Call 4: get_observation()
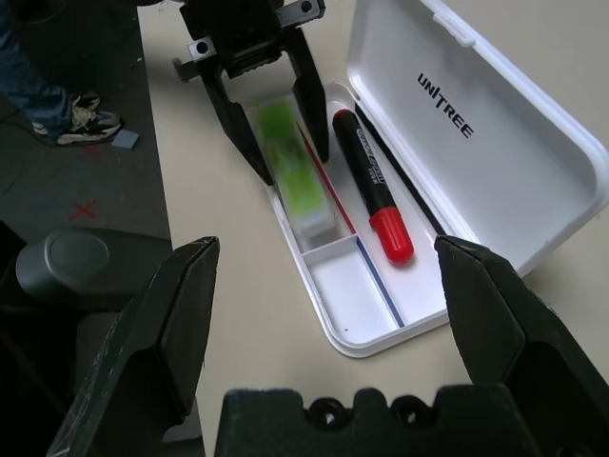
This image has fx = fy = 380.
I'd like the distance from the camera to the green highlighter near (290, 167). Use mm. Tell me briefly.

235 millimetres.

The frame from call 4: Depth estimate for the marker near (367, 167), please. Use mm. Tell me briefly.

241 millimetres from the camera.

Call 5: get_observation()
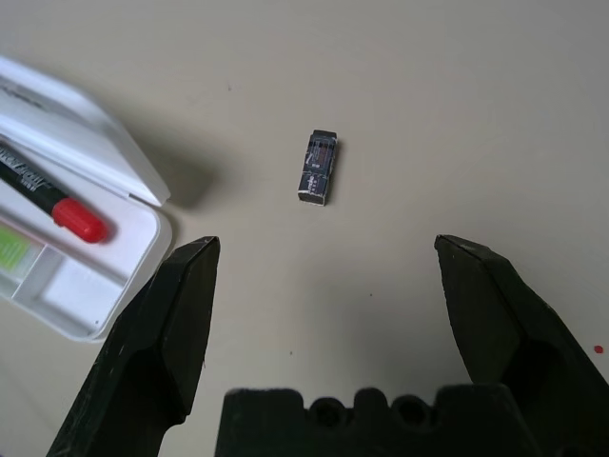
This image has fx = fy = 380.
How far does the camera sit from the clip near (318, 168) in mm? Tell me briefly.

The clip near (318, 168) sits about 221 millimetres away.

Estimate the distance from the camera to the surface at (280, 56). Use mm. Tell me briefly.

Looks like 256 millimetres.

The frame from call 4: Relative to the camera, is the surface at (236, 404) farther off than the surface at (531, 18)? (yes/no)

No

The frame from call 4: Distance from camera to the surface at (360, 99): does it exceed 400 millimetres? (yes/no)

No

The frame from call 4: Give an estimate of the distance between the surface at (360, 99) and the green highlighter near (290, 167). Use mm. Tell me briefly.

Straight line: 86 millimetres.

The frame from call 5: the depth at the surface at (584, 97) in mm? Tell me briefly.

Depth: 225 millimetres.

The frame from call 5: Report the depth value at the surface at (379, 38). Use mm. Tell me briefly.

Looks like 251 millimetres.

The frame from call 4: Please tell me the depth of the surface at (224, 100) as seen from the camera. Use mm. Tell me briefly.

225 millimetres or so.

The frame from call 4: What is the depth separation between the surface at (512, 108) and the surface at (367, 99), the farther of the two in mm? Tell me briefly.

The gap is 110 millimetres.

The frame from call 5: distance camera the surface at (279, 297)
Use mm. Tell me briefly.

It's roughly 215 millimetres from the lens.

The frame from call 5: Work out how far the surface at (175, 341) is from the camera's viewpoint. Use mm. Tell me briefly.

84 millimetres, roughly.

